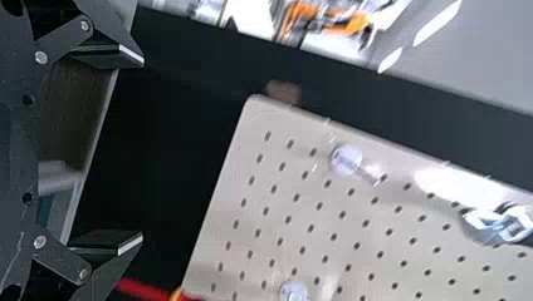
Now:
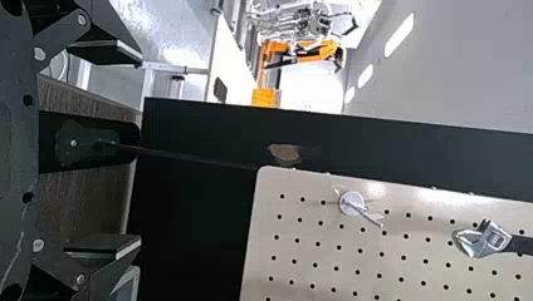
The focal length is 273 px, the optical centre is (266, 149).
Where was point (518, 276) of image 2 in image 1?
[511, 277]
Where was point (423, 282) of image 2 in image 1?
[403, 263]
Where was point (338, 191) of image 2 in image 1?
[334, 142]
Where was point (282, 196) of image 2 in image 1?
[268, 134]
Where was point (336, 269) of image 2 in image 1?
[310, 229]
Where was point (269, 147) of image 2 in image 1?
[267, 86]
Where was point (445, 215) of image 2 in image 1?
[449, 195]
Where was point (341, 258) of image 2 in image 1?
[318, 219]
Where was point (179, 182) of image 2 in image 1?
[160, 106]
